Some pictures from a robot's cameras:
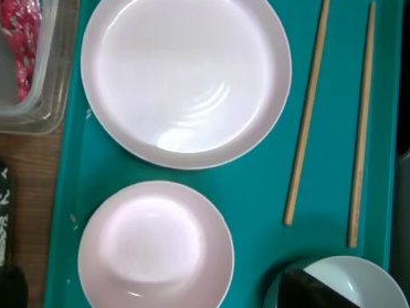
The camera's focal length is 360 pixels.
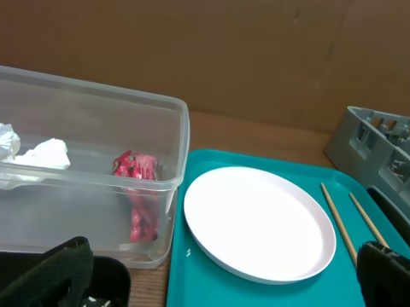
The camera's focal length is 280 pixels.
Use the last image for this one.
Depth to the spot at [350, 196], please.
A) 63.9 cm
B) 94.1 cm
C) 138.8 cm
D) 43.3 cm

D) 43.3 cm

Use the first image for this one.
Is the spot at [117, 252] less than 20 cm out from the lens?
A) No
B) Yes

A) No

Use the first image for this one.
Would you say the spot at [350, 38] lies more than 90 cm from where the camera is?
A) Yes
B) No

B) No

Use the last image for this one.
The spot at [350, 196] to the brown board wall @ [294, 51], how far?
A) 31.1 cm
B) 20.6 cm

A) 31.1 cm

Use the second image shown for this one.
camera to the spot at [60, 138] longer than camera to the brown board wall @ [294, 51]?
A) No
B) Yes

A) No

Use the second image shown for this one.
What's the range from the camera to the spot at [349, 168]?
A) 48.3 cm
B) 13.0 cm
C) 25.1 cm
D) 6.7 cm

A) 48.3 cm

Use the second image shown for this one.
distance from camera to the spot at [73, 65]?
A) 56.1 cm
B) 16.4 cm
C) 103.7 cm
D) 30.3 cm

A) 56.1 cm

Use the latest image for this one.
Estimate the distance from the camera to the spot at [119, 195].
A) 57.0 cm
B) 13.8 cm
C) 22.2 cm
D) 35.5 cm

C) 22.2 cm

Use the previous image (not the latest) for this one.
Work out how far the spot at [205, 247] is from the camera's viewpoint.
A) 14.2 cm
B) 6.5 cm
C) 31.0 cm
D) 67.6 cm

C) 31.0 cm

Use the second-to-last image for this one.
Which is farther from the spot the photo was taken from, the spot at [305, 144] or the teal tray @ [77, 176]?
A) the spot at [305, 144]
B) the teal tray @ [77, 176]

A) the spot at [305, 144]

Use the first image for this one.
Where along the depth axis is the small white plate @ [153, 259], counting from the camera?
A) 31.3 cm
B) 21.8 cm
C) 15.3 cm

A) 31.3 cm

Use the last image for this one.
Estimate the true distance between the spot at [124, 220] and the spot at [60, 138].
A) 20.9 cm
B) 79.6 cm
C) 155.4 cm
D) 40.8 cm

A) 20.9 cm

